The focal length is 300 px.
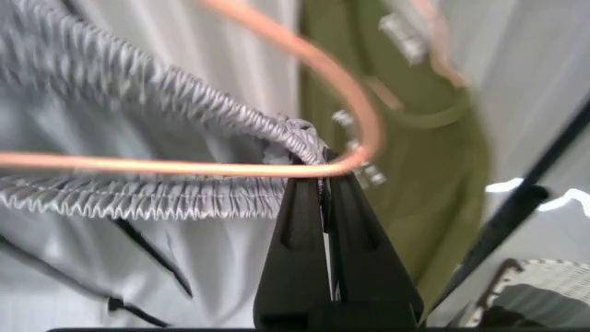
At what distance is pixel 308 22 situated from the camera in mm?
465

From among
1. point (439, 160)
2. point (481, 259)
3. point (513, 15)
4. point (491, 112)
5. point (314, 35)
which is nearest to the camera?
point (439, 160)

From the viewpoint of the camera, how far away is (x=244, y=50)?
1.15 metres

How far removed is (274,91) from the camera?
1257mm

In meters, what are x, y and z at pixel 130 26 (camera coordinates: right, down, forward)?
(-0.658, -0.560, 1.208)

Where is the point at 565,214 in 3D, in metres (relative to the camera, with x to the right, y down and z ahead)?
(1.110, 0.206, 1.191)

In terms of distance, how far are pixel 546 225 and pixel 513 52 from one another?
0.75 metres

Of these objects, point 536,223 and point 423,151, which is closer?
point 423,151

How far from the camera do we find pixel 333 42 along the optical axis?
40.9 centimetres

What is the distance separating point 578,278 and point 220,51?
1.28 m

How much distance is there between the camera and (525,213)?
44.5 cm

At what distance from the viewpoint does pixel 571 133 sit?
1.123 feet

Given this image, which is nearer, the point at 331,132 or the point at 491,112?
the point at 331,132

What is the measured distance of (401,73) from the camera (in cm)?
32.0

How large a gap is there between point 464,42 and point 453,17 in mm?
86

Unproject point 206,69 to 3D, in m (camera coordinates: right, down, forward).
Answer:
(-0.360, -0.394, 1.248)

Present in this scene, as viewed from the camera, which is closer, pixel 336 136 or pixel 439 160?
pixel 439 160

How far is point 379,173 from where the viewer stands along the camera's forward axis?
43.0cm

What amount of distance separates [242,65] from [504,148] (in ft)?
3.47

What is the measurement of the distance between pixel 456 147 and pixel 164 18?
1186 mm

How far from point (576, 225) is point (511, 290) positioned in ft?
2.22

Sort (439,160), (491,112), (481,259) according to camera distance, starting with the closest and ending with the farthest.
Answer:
(439,160) → (481,259) → (491,112)

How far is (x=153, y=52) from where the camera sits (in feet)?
4.12
